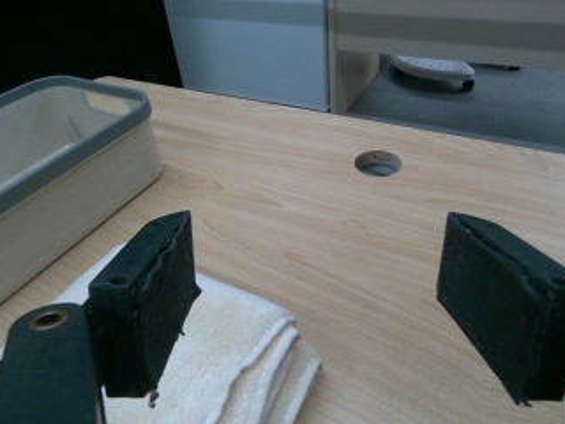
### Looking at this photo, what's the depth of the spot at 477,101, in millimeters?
1663 millimeters.

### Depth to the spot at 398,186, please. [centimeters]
38.0 centimeters.

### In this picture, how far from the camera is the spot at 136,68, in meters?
1.421 meters.

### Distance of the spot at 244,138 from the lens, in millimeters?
481 millimeters.

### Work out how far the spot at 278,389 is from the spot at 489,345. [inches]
6.2 inches.

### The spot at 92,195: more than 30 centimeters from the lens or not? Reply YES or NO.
YES.

